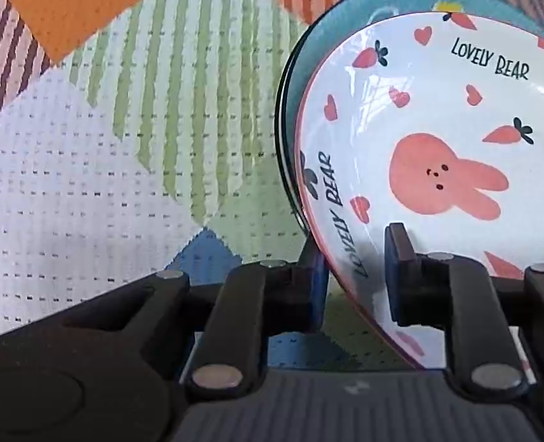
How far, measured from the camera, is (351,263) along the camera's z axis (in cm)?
14.8

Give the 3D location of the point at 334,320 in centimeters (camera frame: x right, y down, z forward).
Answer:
(2.8, 4.7, 21.9)

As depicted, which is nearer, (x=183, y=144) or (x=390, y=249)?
(x=390, y=249)

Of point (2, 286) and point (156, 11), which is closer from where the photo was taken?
point (2, 286)

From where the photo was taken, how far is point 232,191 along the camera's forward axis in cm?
22.9

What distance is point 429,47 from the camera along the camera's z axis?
0.652 feet

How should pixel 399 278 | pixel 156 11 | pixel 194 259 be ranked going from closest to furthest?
pixel 399 278 → pixel 194 259 → pixel 156 11

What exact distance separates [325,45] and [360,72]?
19 mm

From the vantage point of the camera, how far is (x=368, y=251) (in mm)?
157

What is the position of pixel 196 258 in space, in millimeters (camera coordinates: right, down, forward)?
(-35, 18, 218)

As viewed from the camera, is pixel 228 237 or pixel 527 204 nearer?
pixel 527 204

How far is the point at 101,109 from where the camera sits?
228 mm

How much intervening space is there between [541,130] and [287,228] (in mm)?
134

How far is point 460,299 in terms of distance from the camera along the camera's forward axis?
0.08m

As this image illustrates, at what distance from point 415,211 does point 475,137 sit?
52mm

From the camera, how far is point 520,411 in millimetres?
54

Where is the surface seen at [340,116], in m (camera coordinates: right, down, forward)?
(0.026, -0.040, 0.176)

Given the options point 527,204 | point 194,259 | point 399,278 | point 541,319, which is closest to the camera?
point 541,319

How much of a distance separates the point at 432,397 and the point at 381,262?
0.327 feet

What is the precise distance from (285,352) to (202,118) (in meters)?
0.12

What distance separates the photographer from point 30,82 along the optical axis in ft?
0.74

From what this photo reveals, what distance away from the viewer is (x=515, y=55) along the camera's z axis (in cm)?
20.5

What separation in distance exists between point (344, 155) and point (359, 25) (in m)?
0.07
